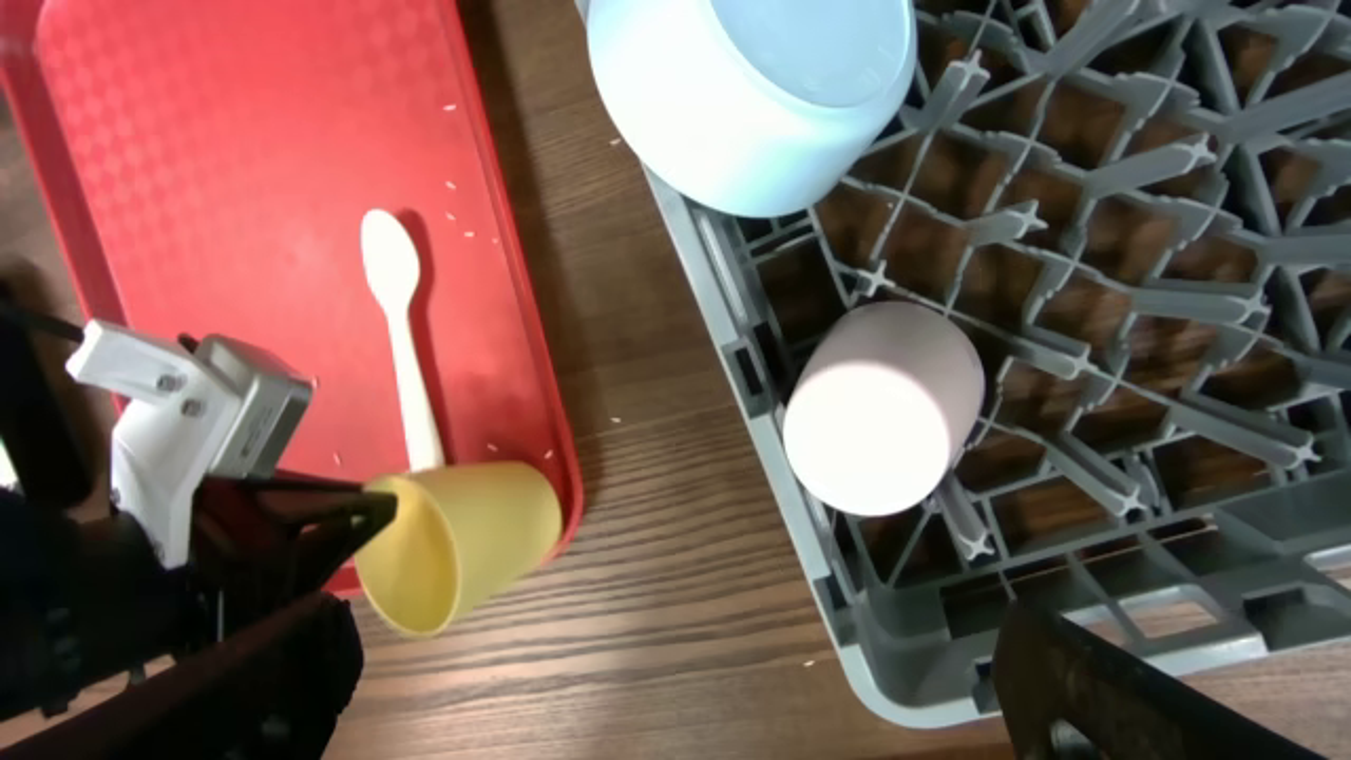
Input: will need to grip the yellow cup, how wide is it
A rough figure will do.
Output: 0.07 metres
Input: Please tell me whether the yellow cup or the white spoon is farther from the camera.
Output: The white spoon
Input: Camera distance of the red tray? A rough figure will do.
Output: 0.39 metres
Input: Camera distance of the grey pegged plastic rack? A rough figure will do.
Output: 0.29 metres
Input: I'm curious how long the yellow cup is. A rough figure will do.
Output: 0.10 metres
